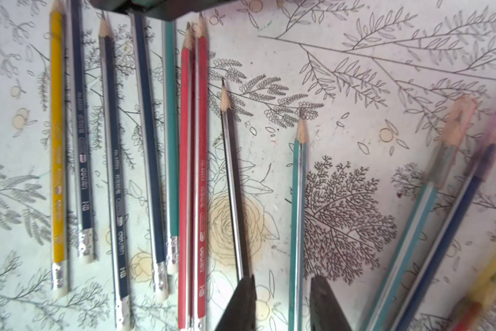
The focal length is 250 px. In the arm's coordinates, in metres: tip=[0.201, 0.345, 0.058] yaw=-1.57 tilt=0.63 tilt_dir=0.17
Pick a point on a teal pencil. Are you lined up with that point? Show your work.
Teal pencil: pixel (297, 221)
Spot straight below the gripper: (291, 264)
Error right in the image ≈ 0.003 m
Error up in the image ≈ 0.022 m
Image right, in the arm's axes = (cos(yaw), sin(yaw)) = (cos(-1.57), sin(-1.57)) = (0.001, -1.000)
Image up, in the arm's axes = (-sin(yaw), cos(yaw)) = (1.000, 0.001)
Move = error right × image right + error up × image up = 0.003 × (0.001, -1.000) + 0.022 × (1.000, 0.001) = (0.022, -0.003) m
New position = tip + move = (0.201, 0.345) + (0.022, -0.003) = (0.223, 0.342) m
Distance to move = √(0.022² + (-0.003)²) = 0.022 m
Lined up (within 0.02 m)? 0.022 ≥ 0.02, so no
